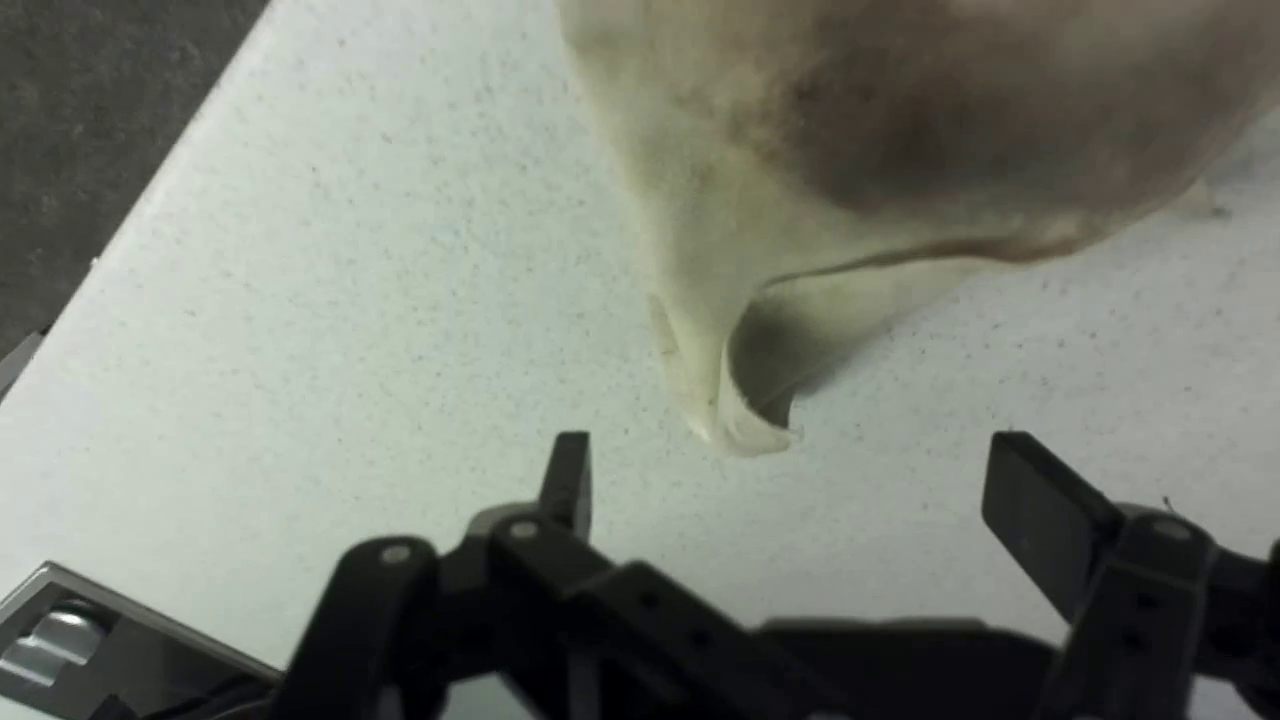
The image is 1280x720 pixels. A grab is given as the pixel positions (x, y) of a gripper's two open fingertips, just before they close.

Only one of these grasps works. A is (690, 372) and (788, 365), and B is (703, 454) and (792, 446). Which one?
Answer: A

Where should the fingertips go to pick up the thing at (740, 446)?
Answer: [[689, 390], [828, 414]]

